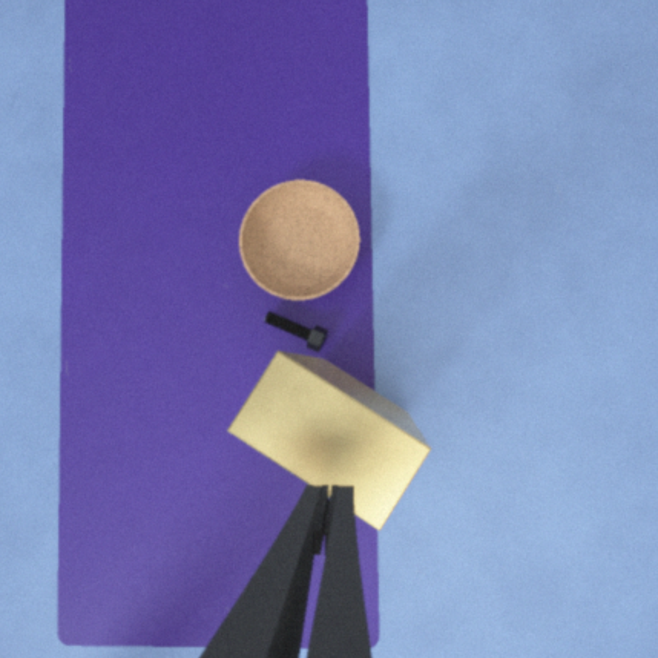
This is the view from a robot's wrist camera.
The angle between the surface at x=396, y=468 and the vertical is 90 degrees.
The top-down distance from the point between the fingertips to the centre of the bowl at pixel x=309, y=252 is 0.137 meters.
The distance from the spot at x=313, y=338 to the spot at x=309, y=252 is 0.064 meters.
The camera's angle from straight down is 8 degrees.
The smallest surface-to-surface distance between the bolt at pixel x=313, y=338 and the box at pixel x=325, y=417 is 0.006 meters.
